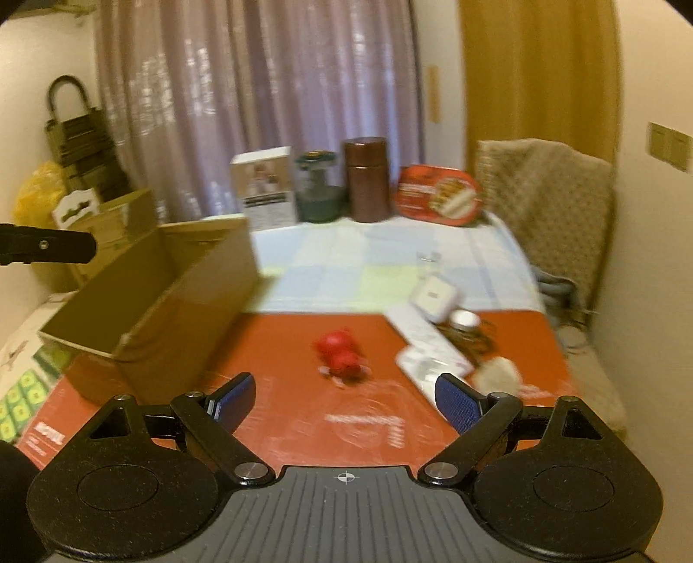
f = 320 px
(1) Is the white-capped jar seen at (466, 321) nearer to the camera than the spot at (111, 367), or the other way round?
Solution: spot at (111, 367)
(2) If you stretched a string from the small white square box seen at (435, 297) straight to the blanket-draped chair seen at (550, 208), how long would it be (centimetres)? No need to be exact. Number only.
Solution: 54
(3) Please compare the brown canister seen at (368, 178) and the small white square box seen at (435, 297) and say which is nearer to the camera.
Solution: small white square box
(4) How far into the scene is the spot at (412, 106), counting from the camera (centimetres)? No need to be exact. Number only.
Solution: 132
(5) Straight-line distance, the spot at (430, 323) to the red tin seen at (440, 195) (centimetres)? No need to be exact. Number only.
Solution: 37
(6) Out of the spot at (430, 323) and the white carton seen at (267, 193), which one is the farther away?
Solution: white carton seen at (267, 193)
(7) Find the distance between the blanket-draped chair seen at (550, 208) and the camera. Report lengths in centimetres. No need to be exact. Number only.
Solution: 70
